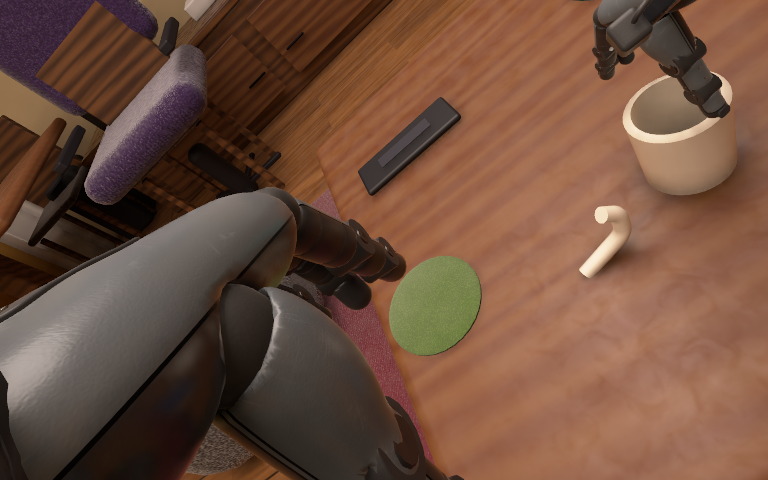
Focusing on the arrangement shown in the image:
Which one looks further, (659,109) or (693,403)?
(659,109)

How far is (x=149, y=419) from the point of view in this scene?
0.06 metres

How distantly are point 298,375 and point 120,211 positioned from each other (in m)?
3.19

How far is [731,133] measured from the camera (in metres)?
0.43

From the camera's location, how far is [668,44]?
13.00 inches

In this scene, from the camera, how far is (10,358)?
0.06m

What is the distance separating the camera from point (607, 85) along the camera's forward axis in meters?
0.62

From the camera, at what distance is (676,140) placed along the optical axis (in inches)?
16.50

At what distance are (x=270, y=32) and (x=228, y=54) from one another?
0.773ft

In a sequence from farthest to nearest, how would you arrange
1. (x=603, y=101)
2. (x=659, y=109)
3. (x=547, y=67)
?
(x=547, y=67) → (x=603, y=101) → (x=659, y=109)

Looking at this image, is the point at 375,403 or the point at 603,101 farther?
the point at 603,101

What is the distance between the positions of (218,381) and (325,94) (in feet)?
7.58

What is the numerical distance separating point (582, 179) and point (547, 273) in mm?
138

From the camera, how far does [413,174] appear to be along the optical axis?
2.605ft

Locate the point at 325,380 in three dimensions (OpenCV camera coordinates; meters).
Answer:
(-0.012, 0.028, 0.087)

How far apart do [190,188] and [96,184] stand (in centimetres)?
98.0

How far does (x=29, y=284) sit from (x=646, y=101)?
2508mm

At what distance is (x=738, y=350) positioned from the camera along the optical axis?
0.39 meters

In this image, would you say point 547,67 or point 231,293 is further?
point 547,67

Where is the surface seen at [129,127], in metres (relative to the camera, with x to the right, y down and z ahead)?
(-0.938, -0.415, 1.624)

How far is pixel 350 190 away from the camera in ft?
2.93

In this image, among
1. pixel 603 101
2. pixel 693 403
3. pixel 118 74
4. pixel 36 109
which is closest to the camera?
pixel 693 403

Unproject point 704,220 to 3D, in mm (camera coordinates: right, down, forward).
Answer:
(334, -20, 460)
